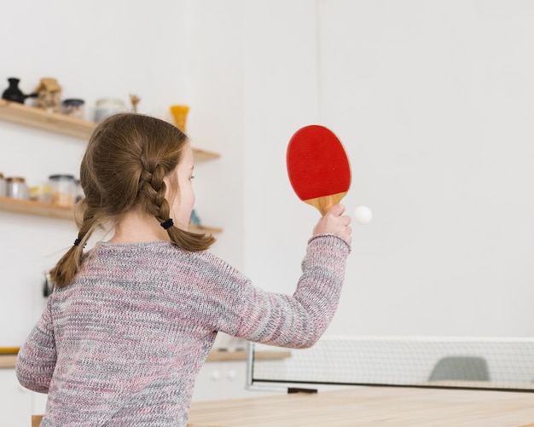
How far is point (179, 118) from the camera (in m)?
4.77
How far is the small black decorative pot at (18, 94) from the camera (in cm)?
387.5
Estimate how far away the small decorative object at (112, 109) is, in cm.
434.0
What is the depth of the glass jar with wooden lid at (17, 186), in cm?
382.2
